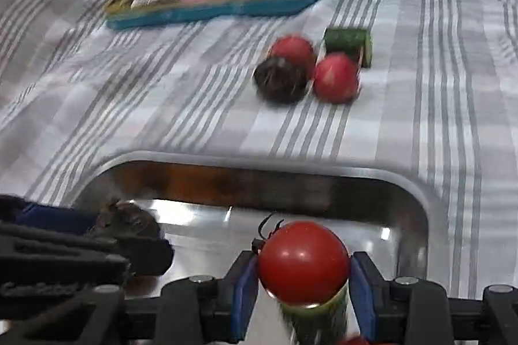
A shout from the camera bounces off each object. Which of the red radish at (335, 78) or the red round fruit at (303, 263) sends its echo back quicker? the red round fruit
In a NumPy image array indexed as img[row, col] with row 0 at the top, is the row index of the red round fruit at (303, 263) larger than that of the red radish? yes
If a background remover erased everything farther away than the nearer of the red round fruit at (303, 263) and the red radish, would the red round fruit at (303, 263) survive? yes
If detections are sorted by top-left-origin y in ascending order, which comes first, the red radish or the red round fruit at (303, 263)? the red radish
